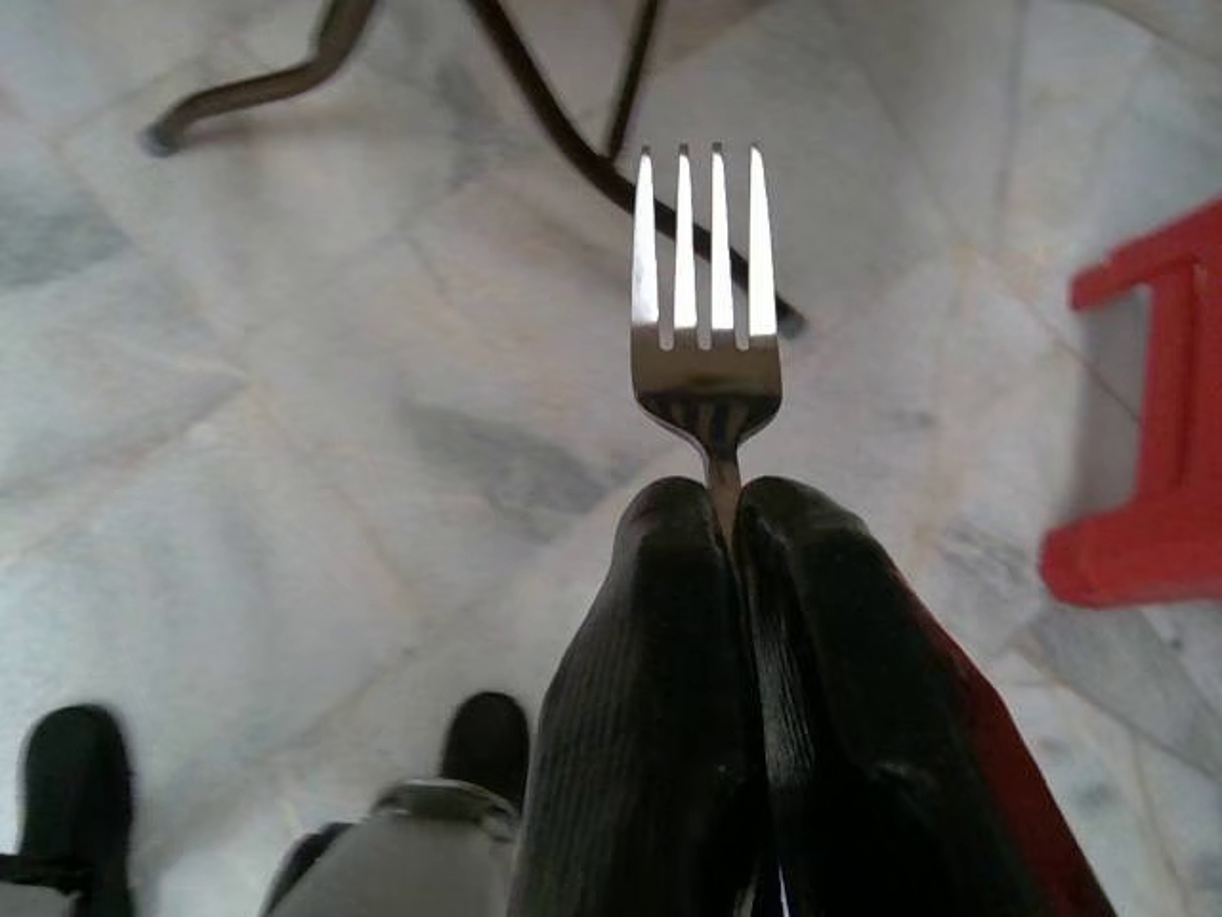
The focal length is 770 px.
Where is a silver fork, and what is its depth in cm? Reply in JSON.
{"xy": [711, 390], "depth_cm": 11.4}
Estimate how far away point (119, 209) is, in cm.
71.5
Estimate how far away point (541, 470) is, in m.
0.688
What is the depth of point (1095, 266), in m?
0.799
